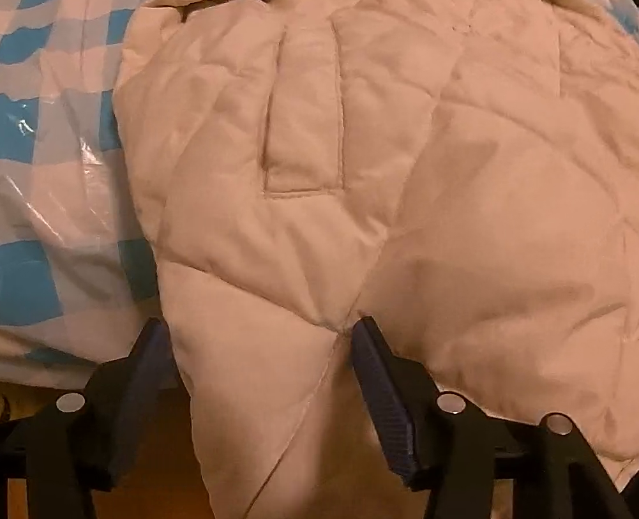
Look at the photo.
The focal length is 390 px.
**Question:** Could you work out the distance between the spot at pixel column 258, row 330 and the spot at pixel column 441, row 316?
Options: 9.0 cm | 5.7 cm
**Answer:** 5.7 cm

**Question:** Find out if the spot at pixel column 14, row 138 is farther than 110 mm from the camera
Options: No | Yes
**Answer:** Yes

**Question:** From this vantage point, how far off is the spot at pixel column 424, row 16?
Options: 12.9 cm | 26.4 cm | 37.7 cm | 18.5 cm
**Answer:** 26.4 cm

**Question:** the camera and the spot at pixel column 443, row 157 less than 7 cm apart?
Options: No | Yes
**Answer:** No

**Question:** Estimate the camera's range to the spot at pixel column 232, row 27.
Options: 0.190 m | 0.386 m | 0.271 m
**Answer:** 0.190 m

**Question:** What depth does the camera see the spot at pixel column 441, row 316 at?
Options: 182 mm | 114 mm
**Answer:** 114 mm

